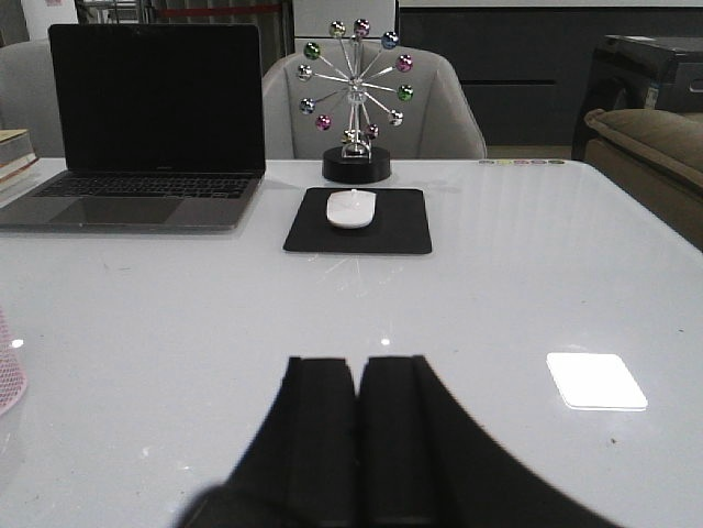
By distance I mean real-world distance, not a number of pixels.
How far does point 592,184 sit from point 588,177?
0.091 feet

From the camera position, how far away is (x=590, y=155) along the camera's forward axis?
5.116 feet

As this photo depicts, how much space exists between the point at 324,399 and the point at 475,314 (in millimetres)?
389

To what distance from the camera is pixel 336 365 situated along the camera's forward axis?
111 mm

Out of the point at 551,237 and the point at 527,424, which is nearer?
the point at 527,424

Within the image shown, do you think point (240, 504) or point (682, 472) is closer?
point (240, 504)

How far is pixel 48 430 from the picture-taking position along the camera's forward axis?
0.350m

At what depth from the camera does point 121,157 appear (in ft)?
2.642

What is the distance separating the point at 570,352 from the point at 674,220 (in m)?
0.938

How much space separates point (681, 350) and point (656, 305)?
67 millimetres

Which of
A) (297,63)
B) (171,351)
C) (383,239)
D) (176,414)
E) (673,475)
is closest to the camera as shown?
(673,475)

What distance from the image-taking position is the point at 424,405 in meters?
0.095

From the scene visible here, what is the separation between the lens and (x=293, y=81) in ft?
3.297

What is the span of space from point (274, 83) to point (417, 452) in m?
0.950

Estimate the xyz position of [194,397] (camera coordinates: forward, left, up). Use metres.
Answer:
(0.377, 0.106, -0.101)

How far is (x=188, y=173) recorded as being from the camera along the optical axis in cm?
79.0

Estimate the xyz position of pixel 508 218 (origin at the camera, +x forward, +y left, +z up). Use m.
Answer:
(0.661, -0.195, 0.040)

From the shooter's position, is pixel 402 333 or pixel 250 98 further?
pixel 250 98

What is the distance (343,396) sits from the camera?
0.327ft

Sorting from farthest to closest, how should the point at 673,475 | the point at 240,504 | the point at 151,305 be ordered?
the point at 151,305
the point at 673,475
the point at 240,504

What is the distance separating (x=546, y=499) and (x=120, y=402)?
361 mm

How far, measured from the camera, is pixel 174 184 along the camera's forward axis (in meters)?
0.750

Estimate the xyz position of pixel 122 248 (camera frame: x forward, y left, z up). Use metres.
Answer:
(0.591, 0.245, 0.004)
